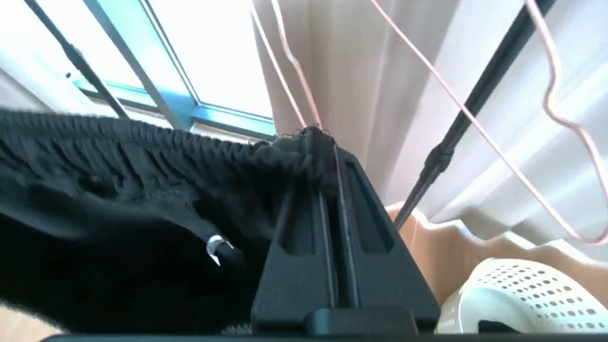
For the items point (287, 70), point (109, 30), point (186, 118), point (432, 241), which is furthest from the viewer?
point (186, 118)

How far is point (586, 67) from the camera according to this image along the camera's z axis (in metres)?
0.528

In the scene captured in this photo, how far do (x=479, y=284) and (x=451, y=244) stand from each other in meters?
0.185

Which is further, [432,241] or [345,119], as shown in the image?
[432,241]

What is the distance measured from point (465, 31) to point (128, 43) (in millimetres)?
1085

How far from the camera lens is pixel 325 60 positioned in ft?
2.343

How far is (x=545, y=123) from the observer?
651 mm

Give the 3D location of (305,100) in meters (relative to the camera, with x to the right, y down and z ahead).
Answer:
(0.005, -0.207, 0.906)

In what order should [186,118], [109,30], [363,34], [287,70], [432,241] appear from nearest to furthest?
[363,34]
[287,70]
[109,30]
[432,241]
[186,118]

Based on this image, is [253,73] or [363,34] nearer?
[363,34]

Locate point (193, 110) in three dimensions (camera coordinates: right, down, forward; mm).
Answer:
(-559, -305, 1562)

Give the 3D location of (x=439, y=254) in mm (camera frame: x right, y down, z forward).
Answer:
(544, 335, 1235)

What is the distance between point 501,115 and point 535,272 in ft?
1.821

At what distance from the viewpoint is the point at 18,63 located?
121.0 centimetres

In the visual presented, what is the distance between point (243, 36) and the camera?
1.102m

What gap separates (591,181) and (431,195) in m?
0.458

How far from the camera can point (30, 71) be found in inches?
49.32

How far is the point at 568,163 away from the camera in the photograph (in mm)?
737

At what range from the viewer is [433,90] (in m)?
0.678

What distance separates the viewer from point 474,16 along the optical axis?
0.520 meters

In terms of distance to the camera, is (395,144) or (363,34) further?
(395,144)

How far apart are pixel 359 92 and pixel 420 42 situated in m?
0.218

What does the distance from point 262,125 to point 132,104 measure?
74.0 cm
